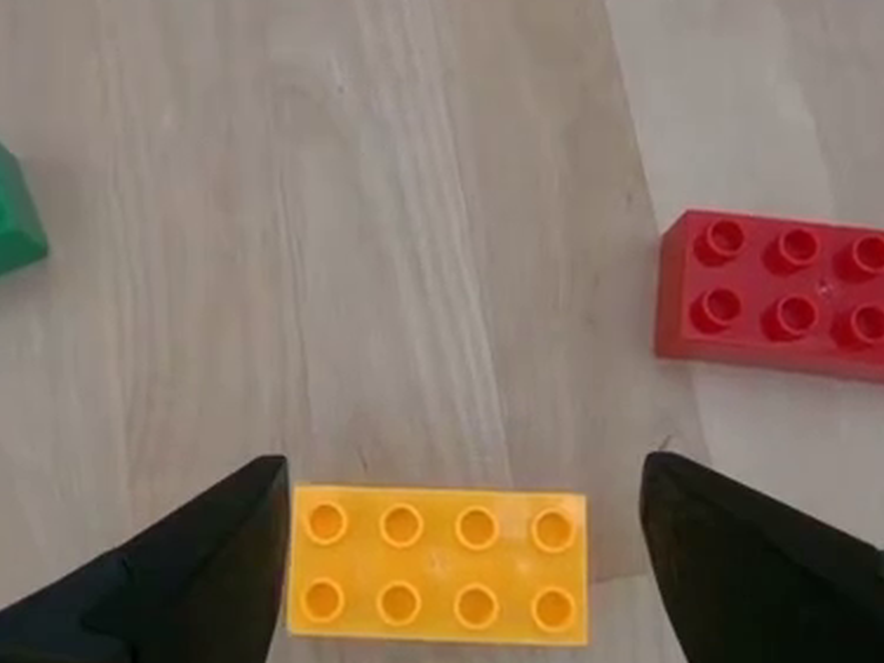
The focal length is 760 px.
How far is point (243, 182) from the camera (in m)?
0.199
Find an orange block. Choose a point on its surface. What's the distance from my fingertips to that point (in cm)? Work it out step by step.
Where the fingertips would meet: at (459, 485), depth: about 10.9 cm
Orange block: at (440, 563), depth: about 15.8 cm
Forward = object depth - fingertip depth = 15.8 - 10.9 = 4.9 cm
Right of the fingertips: about 0.1 cm
Down from the fingertips: about 2.5 cm
Straight-line distance = sqrt(forward^2 + right^2 + down^2) = sqrt(4.9^2 + 0.1^2 + 2.5^2) = 5.5 cm
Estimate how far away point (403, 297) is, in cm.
19.2
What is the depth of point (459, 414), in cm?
18.6
